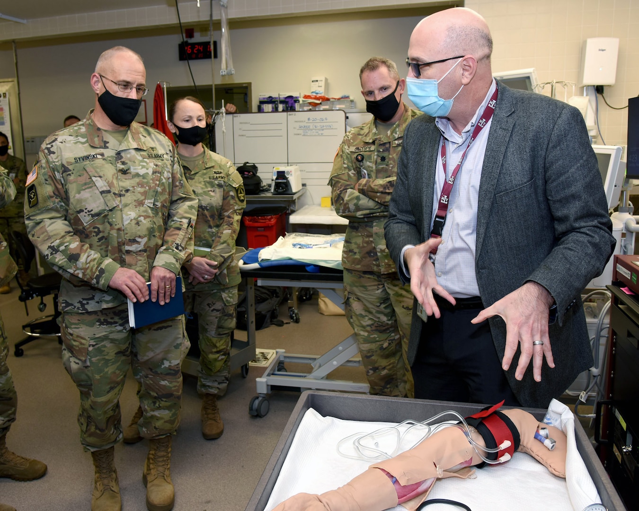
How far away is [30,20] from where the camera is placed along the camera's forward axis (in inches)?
232

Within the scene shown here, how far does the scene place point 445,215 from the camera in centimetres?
126

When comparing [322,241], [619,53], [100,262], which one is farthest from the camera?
[619,53]

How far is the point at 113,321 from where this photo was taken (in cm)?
188

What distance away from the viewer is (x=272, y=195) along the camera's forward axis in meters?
4.99

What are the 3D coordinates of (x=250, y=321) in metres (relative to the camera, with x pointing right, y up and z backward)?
(-0.44, -0.42, -3.08)

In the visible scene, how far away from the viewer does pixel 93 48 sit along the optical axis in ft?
22.4

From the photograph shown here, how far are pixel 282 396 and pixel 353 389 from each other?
1.55 feet

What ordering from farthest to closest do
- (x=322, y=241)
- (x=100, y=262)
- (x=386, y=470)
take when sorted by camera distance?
(x=322, y=241)
(x=100, y=262)
(x=386, y=470)

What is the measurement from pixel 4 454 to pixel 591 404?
303 cm

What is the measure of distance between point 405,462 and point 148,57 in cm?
694

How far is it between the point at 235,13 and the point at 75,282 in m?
4.21

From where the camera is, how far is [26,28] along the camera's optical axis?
19.4 ft

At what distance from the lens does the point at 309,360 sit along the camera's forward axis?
10.3 ft

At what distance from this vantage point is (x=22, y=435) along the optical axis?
8.40 feet

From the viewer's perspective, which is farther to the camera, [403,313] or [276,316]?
[276,316]

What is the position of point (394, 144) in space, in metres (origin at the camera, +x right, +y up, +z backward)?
(0.36, 0.54, -2.36)

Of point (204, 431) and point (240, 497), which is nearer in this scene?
point (240, 497)

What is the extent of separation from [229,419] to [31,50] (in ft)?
22.5

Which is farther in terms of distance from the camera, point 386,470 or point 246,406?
point 246,406

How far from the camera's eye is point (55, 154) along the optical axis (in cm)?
179

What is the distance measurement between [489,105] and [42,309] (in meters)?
3.82

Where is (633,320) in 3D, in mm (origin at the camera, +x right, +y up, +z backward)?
(1060, -218, -1641)
